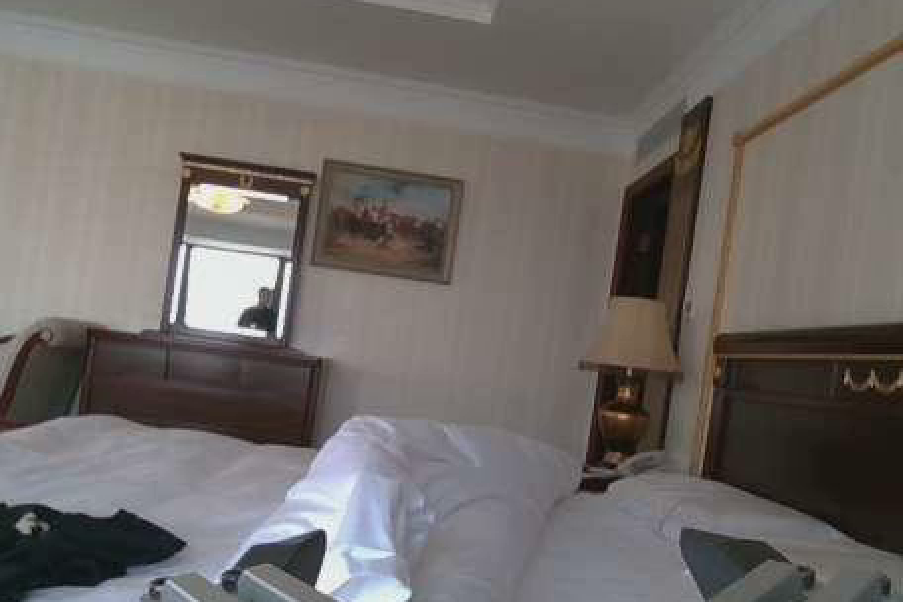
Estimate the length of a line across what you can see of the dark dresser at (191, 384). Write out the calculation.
True size: about 112.0 cm
Edge pixels: (86, 373), (316, 399)
Size in the image = sqrt((316 - 86)^2 + (399 - 373)^2) = 231 px
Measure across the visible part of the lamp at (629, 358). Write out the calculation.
True size: about 56.8 cm
Edge pixels: (617, 297), (645, 432)
Size in the image = sqrt((645 - 617)^2 + (432 - 297)^2) = 138 px
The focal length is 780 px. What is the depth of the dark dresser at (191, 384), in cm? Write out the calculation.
Depth = focal length * true size / size in the image = 780 * 112.0 / 231 = 378.2 cm
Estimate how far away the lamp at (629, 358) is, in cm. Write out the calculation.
Depth = focal length * true size / size in the image = 780 * 56.8 / 138 = 321.0 cm
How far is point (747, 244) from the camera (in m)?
2.805
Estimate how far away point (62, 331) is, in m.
3.584
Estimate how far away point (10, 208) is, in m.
4.156
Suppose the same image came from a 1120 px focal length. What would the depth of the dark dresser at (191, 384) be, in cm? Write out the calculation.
Depth = focal length * true size / size in the image = 1120 * 112.0 / 231 = 543.0 cm
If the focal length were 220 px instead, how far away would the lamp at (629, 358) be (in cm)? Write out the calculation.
Depth = focal length * true size / size in the image = 220 * 56.8 / 138 = 90.6 cm
